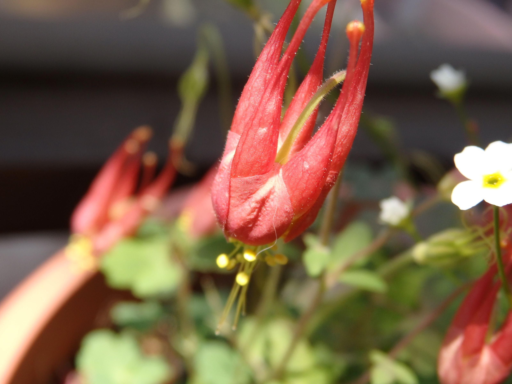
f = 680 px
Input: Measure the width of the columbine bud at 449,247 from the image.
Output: 5 millimeters
